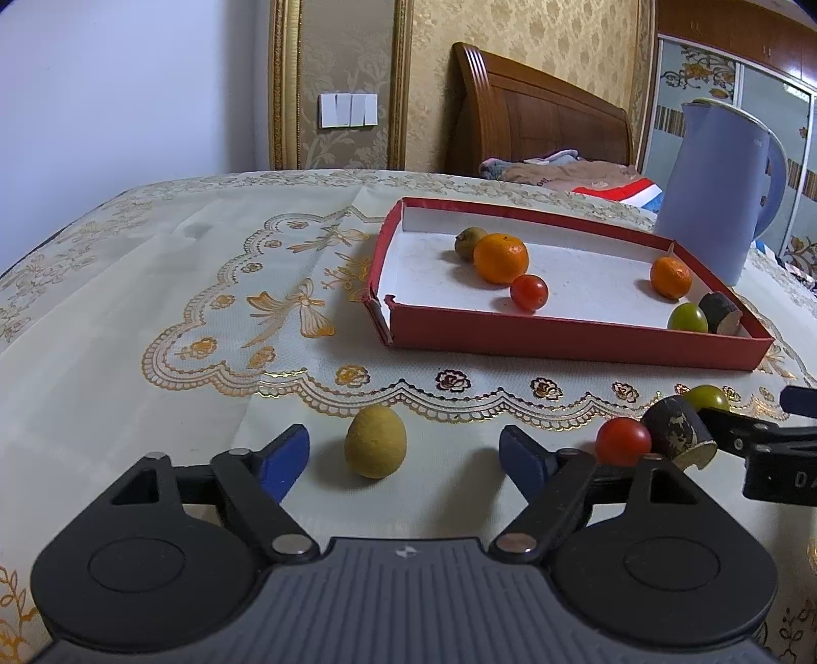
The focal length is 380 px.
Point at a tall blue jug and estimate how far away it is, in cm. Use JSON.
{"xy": [713, 211], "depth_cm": 34.5}
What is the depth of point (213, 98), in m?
0.69
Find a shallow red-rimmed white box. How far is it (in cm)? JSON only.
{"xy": [415, 257], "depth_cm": 32.5}
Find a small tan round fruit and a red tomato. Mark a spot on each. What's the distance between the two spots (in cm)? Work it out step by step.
Small tan round fruit: at (376, 436), depth ≈ 14.5 cm
Red tomato: at (529, 291), depth ≈ 25.5 cm
Difference across the image ≈ 12.0 cm
Depth difference = 25.5 - 14.5 = 11.0 cm
Total distance = √(difference across the image² + depth difference²) = √(12.0² + 11.0²) = 16.3 cm
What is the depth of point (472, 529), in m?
0.14
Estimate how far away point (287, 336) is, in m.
0.22
